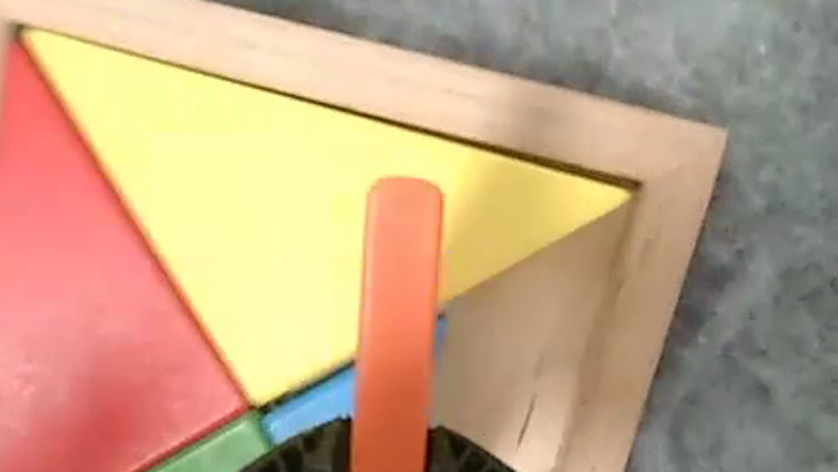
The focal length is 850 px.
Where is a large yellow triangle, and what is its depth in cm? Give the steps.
Pixel: (291, 163)
Edge pixels: (250, 401), (328, 108)
Span in the image = √((328 - 250)² + (401 - 108)²) = 303 px
Actual span ≈ 5.1 cm
Depth = focal length × actual span / span in the image = 850 × 5.1 / 303 = 14.3 cm
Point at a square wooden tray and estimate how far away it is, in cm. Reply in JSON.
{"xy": [651, 315], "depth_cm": 13.7}
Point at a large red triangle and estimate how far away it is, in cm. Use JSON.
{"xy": [63, 353], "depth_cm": 14.9}
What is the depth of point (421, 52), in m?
0.142
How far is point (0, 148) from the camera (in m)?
0.146
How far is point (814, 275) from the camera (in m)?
0.142
